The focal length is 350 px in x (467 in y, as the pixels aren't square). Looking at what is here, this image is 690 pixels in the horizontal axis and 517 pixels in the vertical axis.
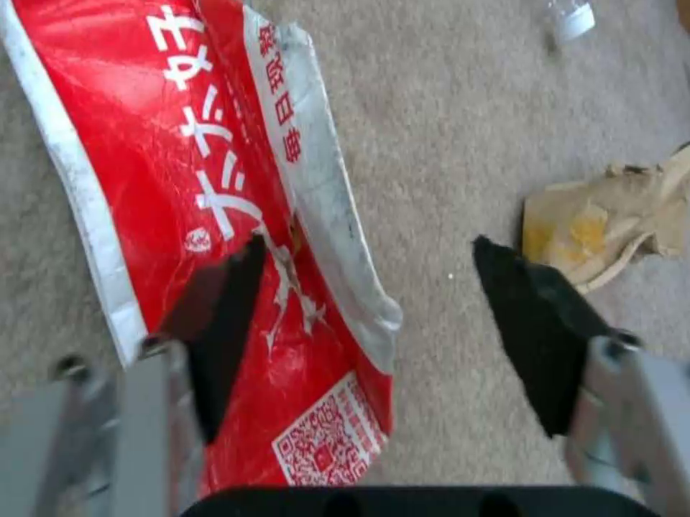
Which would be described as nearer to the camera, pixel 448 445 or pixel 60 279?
pixel 60 279

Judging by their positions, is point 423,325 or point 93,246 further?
point 423,325

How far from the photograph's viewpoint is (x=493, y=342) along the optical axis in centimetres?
27.0

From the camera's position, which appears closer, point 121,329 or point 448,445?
point 121,329

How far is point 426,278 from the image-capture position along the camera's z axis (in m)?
0.245

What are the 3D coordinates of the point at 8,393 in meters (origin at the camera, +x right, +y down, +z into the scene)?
(-0.122, 0.037, 0.126)

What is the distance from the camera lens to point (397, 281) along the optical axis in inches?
9.10

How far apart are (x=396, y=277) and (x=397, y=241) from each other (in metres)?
0.018

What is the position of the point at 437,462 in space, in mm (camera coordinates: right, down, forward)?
(58, 97, 220)

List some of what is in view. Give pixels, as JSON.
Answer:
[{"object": "packet", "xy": [180, 158]}, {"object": "tan crumpled paper", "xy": [611, 223]}]

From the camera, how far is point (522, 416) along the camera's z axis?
10.70 inches

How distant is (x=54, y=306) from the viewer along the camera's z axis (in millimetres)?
139

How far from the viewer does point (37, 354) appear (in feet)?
0.437

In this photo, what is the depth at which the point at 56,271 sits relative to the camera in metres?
0.142

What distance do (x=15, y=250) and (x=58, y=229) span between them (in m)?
0.015

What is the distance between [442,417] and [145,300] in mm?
183

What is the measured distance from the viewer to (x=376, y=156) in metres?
0.221

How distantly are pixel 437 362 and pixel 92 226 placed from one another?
20.2 cm
